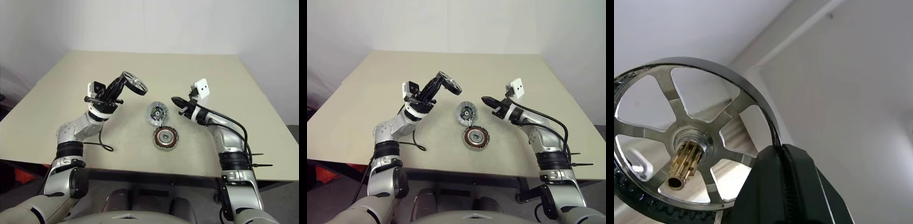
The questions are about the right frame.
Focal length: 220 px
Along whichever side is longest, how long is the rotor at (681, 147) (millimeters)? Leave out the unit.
25
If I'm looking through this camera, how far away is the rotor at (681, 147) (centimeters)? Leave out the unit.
11.1
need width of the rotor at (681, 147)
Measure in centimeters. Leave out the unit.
1.2
